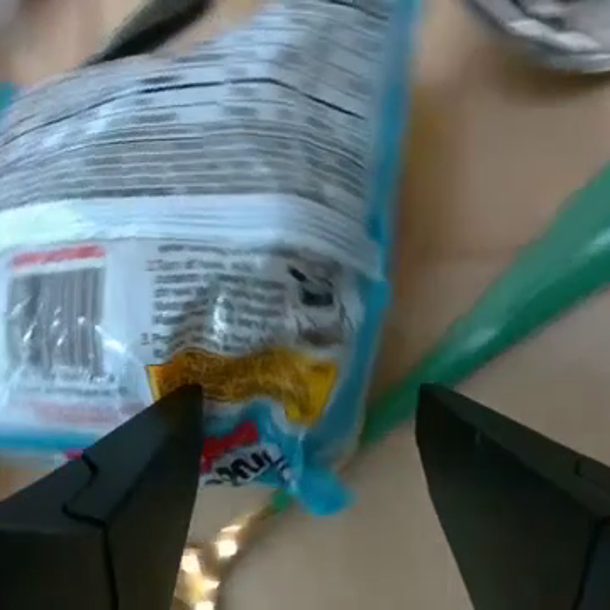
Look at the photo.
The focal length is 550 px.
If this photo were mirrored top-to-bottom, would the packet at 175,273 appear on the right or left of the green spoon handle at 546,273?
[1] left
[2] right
[1] left
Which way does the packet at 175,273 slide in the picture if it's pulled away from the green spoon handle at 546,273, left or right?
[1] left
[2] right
[1] left
